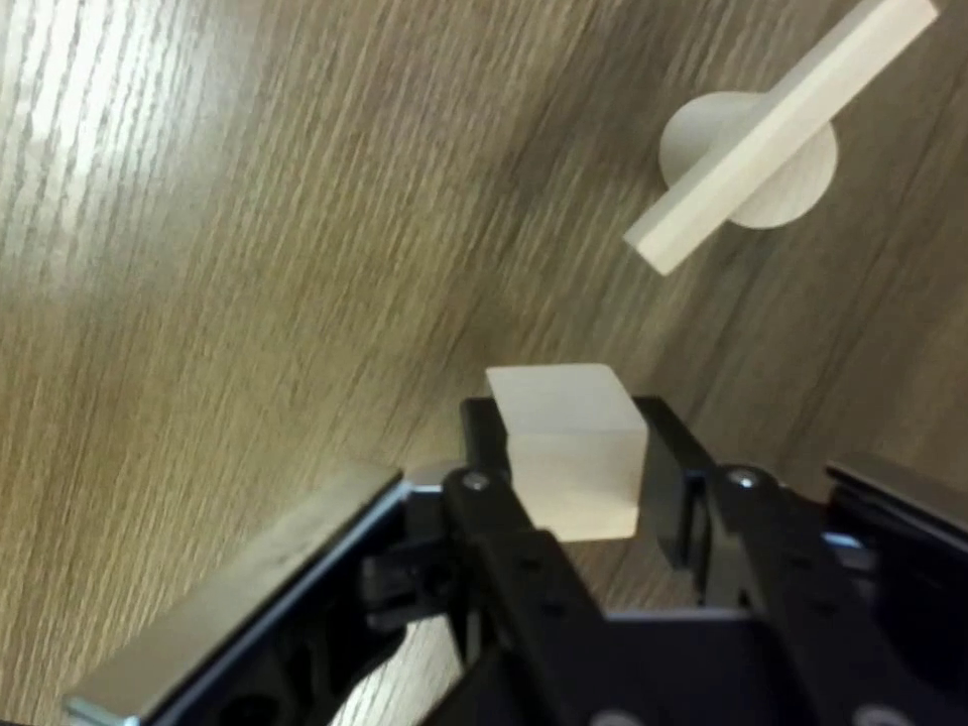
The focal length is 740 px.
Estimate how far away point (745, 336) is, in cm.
20.9
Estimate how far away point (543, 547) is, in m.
0.100
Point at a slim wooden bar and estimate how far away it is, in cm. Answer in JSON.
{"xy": [777, 127], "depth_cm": 14.4}
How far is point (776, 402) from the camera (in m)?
0.217
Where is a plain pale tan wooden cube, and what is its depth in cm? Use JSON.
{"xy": [572, 453], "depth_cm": 15.3}
